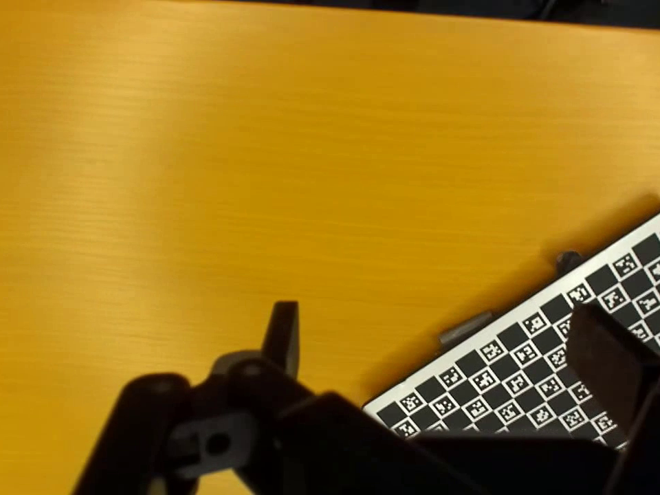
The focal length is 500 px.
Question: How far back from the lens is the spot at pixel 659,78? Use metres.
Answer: 0.364

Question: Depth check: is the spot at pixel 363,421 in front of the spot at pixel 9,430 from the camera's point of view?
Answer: Yes

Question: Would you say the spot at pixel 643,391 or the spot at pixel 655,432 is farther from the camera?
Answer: spot at pixel 643,391

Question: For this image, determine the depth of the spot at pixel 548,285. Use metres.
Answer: 0.387

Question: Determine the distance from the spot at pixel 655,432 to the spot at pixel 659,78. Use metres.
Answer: 0.367

